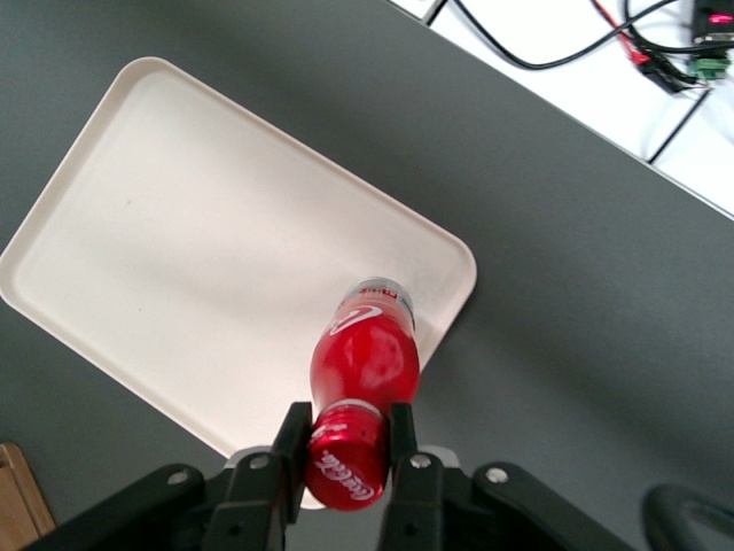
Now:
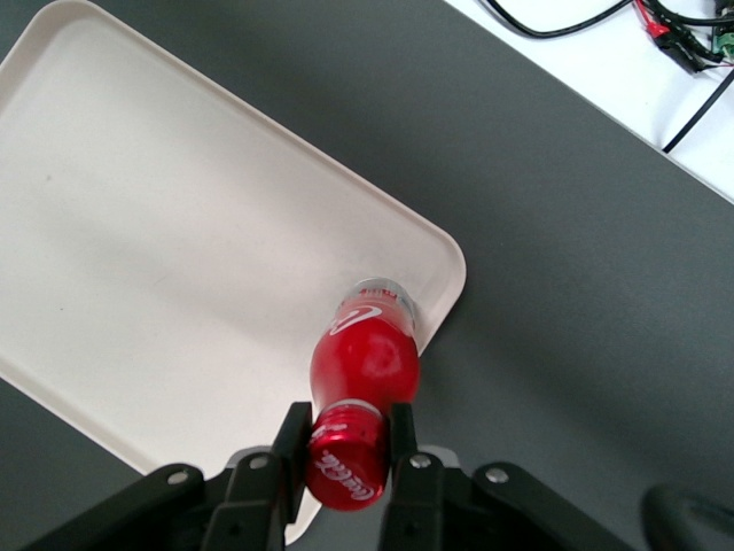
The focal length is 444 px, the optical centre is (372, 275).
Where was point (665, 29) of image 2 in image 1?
[646, 57]
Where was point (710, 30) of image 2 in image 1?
[687, 56]
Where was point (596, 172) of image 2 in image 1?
[588, 183]
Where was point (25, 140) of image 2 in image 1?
[111, 172]
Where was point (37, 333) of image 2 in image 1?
[121, 329]
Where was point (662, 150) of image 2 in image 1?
[647, 162]
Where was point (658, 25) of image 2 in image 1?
[640, 54]
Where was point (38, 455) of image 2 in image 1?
[124, 429]
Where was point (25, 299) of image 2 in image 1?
[112, 301]
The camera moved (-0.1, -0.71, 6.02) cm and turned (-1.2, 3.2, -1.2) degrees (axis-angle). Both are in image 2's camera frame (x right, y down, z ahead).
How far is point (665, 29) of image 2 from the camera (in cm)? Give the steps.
Same point in image 1: (646, 57)
Lens distortion: small
Corrected for the turn = (646, 57) rotated by (1.2, -3.2, 1.2) degrees = (620, 58)
Parallax in x = 620 - 665 = -45 px
Pixels from centre = 620 - 372 = 248 px
Depth = (focal length · move right - pixels from centre · move ahead) / parallax = (444 · (-0.1) - 248 · 6.02) / (-45) = (-44.4 - 1492.96) / (-45) = -1537.36 / (-45) = 34.2 cm
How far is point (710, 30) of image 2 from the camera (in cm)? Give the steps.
Same point in image 1: (687, 56)
Lens distortion: small
Corrected for the turn = (687, 56) rotated by (1.2, -3.2, 1.2) degrees = (658, 59)
Parallax in x = 658 - 710 = -52 px
Pixels from centre = 658 - 372 = 286 px
Depth = (focal length · move right - pixels from centre · move ahead) / parallax = (444 · (-0.1) - 286 · 6.02) / (-52) = (-44.4 - 1721.72) / (-52) = -1766.12 / (-52) = 34.0 cm
